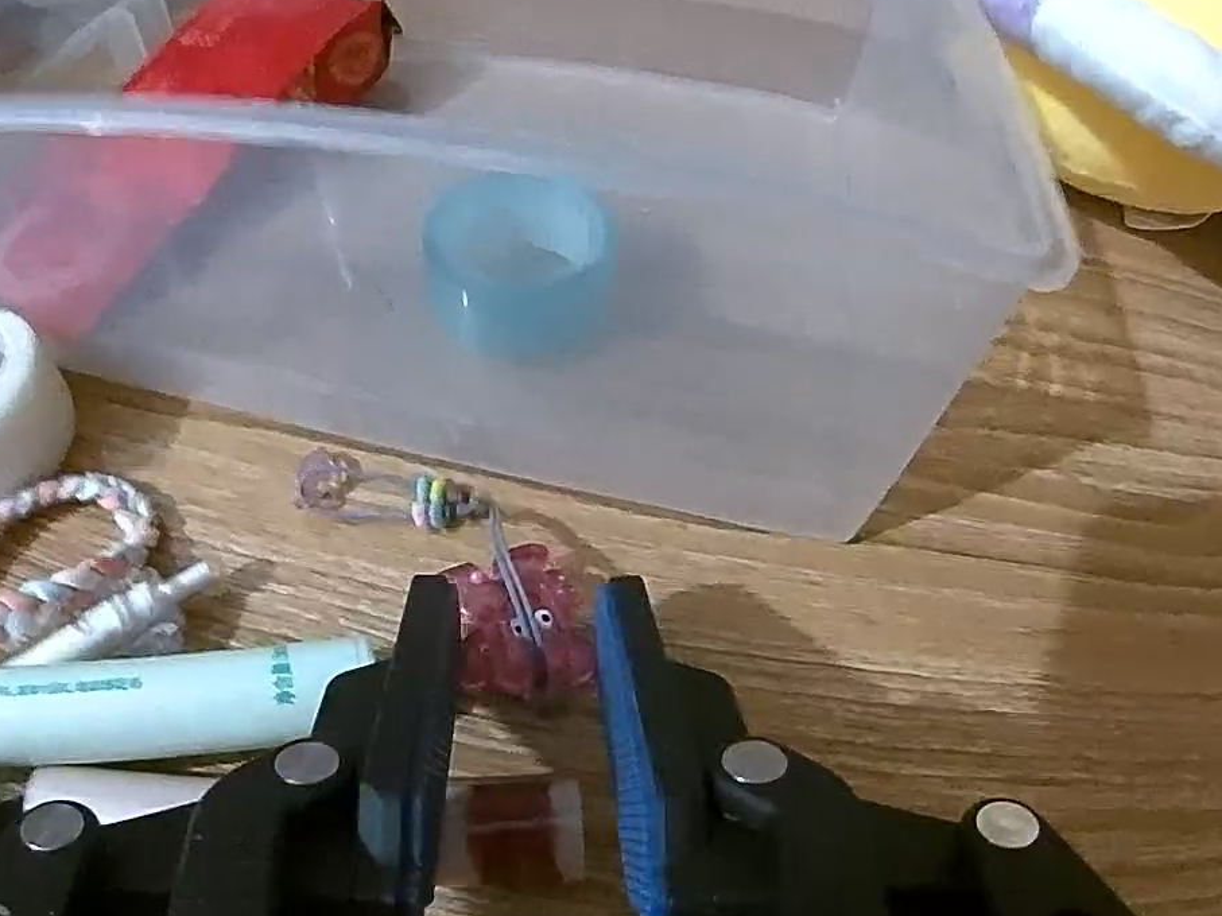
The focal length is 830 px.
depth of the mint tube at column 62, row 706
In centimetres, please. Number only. 10.4
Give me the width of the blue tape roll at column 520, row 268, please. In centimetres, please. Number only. 2.5
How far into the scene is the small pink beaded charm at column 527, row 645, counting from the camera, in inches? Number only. 4.9
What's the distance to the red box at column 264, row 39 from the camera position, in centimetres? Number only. 20.6
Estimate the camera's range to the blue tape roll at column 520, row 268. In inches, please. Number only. 4.2
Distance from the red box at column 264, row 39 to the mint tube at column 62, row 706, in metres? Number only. 0.177
